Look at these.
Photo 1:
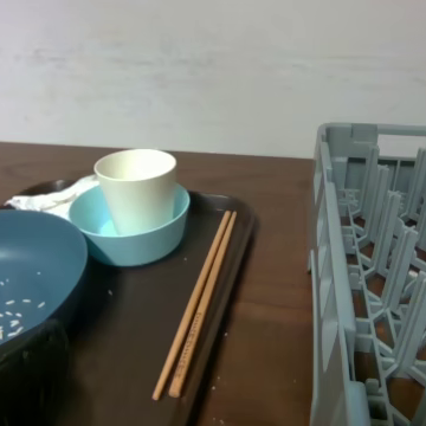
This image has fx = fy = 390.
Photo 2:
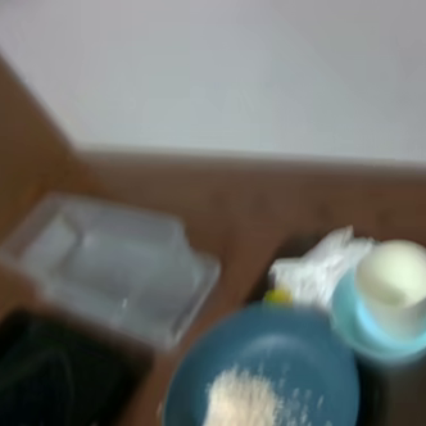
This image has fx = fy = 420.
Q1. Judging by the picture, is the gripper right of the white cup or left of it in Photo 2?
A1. left

